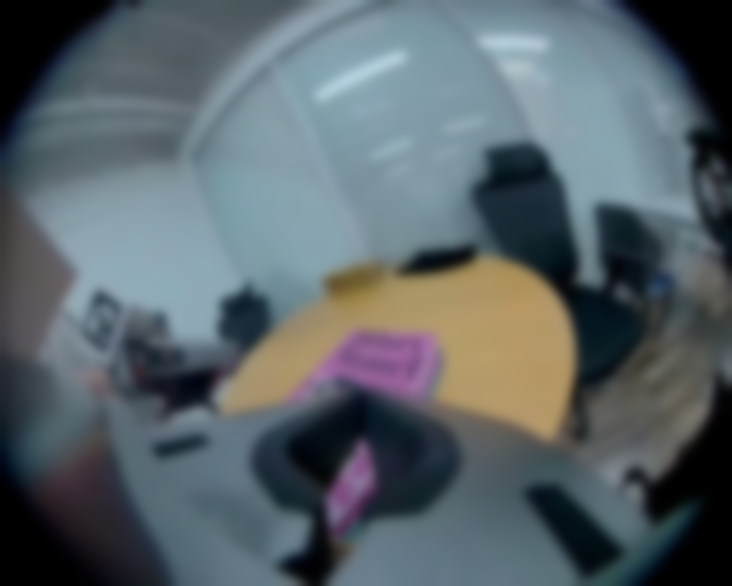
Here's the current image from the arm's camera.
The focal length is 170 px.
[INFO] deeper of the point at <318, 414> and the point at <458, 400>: point at <458, 400>
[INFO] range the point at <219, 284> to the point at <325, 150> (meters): 1.234
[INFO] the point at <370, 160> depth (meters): 0.742
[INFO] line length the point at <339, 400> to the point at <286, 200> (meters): 1.160
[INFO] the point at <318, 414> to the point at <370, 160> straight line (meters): 1.001
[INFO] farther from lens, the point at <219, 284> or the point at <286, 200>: point at <219, 284>
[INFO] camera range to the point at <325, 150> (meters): 0.754
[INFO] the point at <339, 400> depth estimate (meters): 0.088
